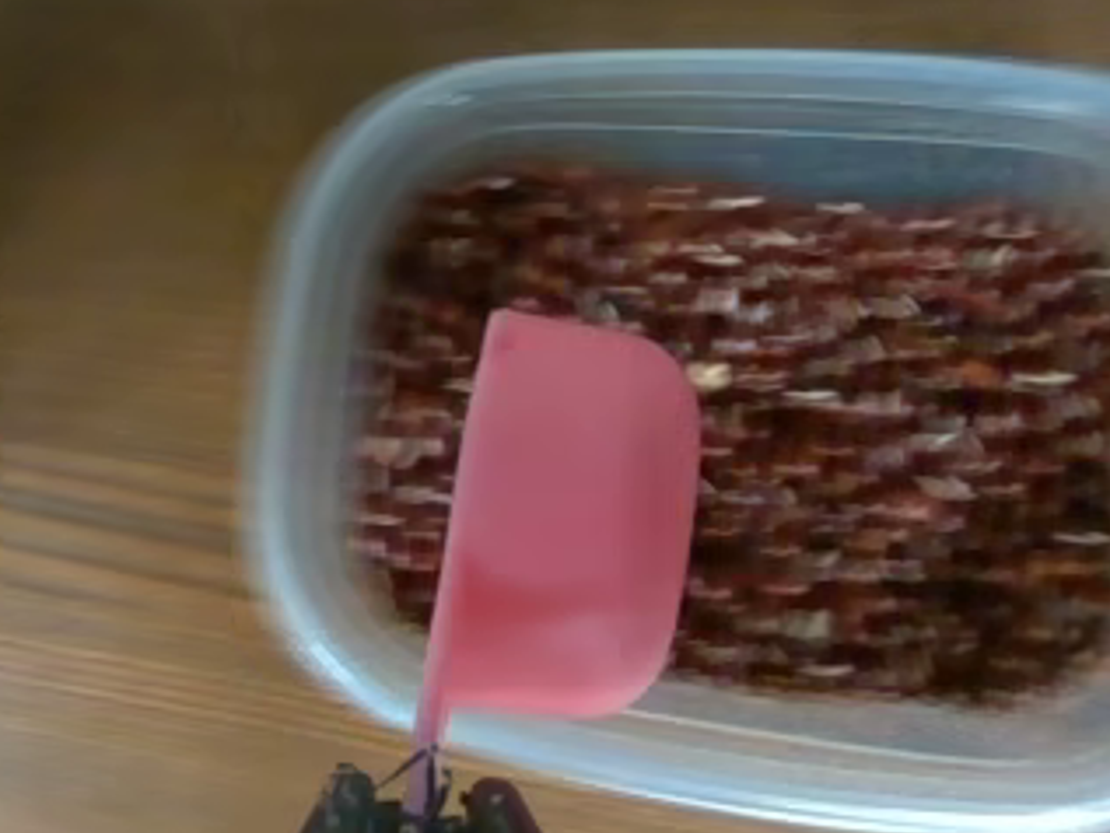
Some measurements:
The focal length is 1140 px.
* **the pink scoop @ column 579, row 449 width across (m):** 0.026
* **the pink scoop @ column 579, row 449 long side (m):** 0.042
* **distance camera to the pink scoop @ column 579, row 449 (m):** 0.122
